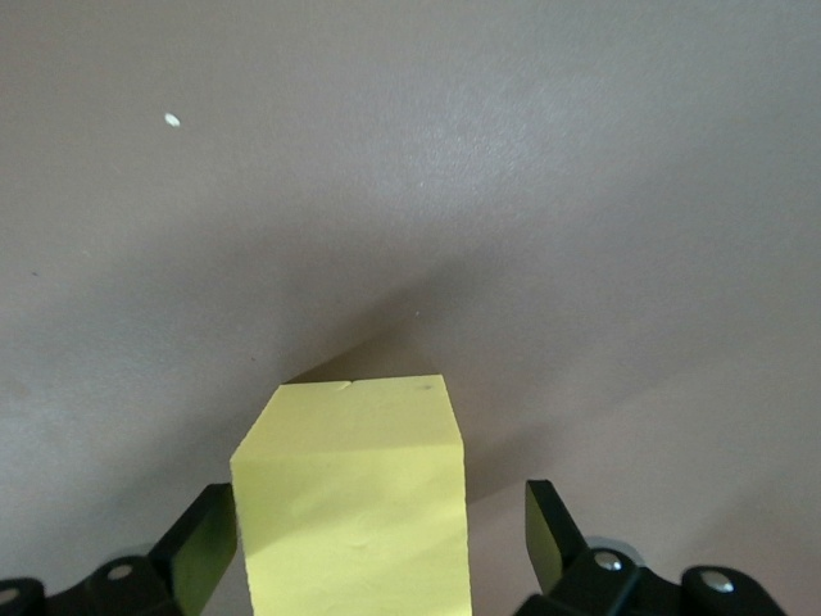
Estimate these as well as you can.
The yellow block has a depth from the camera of 12.6 centimeters.
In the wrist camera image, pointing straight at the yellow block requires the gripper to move up.
